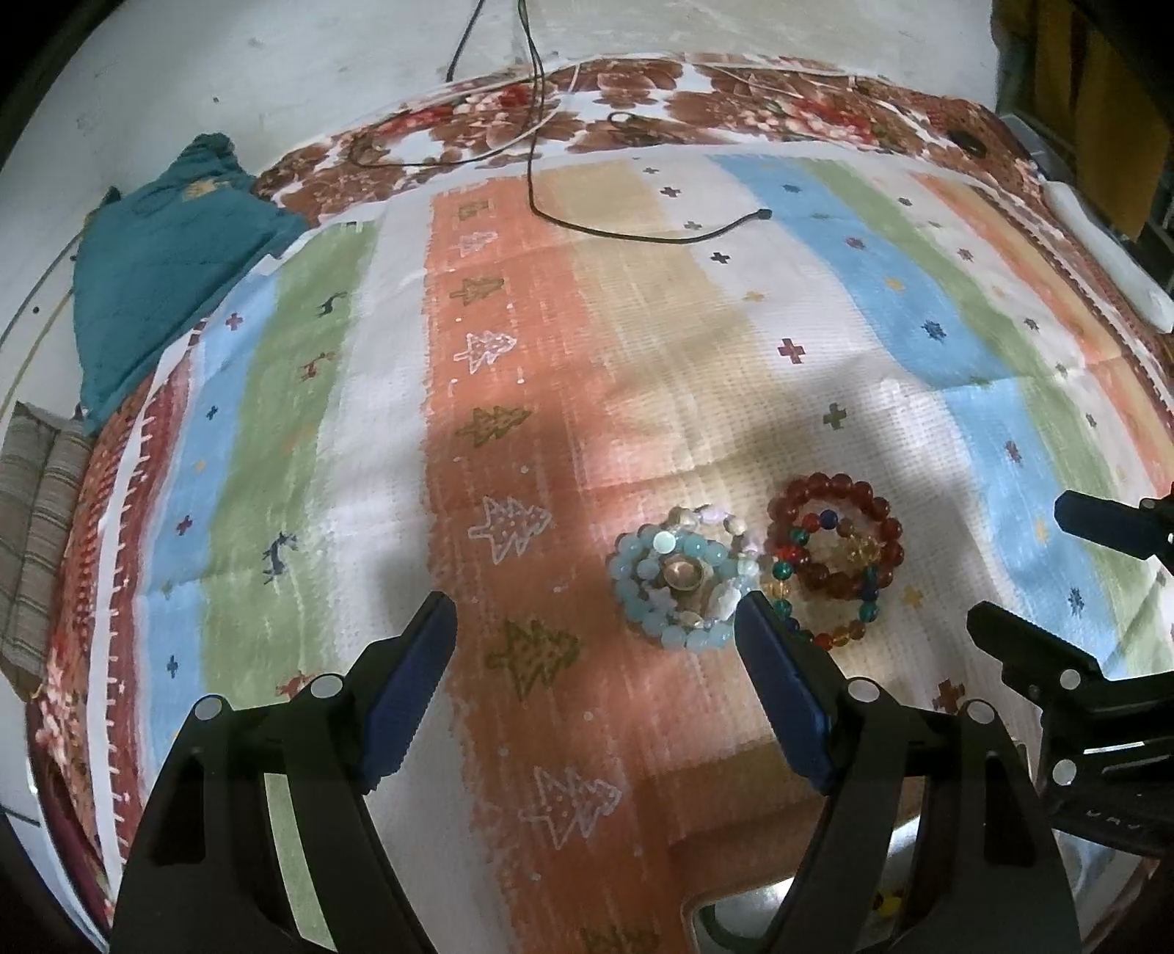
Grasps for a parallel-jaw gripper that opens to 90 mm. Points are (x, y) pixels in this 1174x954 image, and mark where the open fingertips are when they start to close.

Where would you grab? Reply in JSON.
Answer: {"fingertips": [[817, 483], [821, 567]]}

